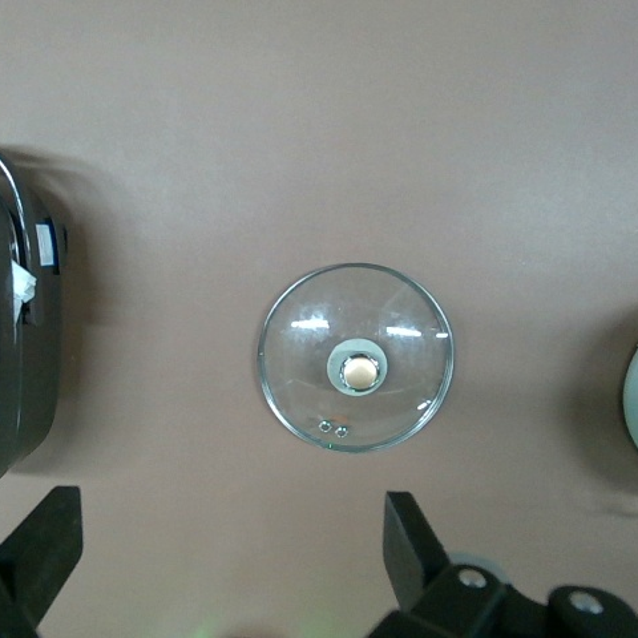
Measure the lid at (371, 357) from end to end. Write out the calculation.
Physical size: about 23.8 cm
Endpoints: (258, 357), (452, 357)
Apparent size = 452 - 258 = 194 px
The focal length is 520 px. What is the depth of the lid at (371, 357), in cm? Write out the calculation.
Depth = focal length * physical size / apparent size = 520 * 23.8 / 194 = 63.8 cm
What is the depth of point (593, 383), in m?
0.63
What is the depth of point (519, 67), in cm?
57.6
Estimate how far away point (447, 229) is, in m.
0.61
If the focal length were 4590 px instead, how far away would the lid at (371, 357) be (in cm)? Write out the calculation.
Depth = focal length * physical size / apparent size = 4590 * 23.8 / 194 = 563.1 cm
